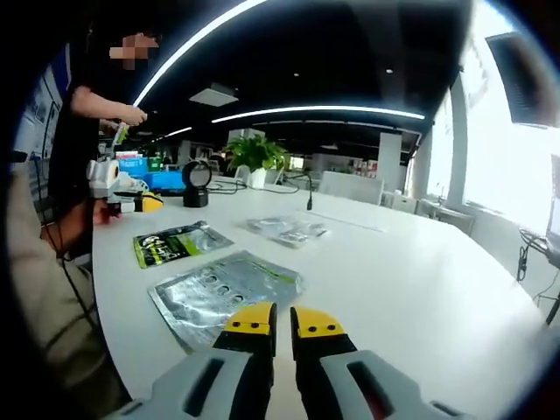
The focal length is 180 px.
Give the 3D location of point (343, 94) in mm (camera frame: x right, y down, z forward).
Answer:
(1069, -2473, 3056)

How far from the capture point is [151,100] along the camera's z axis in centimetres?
311.9

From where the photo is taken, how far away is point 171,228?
30.0 centimetres

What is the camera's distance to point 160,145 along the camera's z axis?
4.902 meters

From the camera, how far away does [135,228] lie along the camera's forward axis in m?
0.275

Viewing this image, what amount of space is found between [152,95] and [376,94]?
17.012ft

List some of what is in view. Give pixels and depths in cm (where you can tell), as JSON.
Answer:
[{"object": "green-bordered packet", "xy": [180, 243], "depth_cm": 25.1}, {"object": "person", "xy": [75, 157]}, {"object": "silvery sheet packet", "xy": [227, 293], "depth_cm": 17.0}]

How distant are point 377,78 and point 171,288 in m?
3.558

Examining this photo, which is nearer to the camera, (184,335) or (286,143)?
(184,335)

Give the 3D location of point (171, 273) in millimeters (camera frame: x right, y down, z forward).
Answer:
(-142, 68, 180)

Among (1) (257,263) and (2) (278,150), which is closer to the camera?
(1) (257,263)

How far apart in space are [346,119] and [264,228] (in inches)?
202.71

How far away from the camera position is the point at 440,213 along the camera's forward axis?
1.219m

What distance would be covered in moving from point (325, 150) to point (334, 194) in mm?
4495

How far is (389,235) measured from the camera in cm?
44.6

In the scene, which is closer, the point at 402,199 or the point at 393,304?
the point at 393,304

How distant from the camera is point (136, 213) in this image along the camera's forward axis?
14.30 inches

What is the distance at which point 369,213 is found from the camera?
0.694 metres
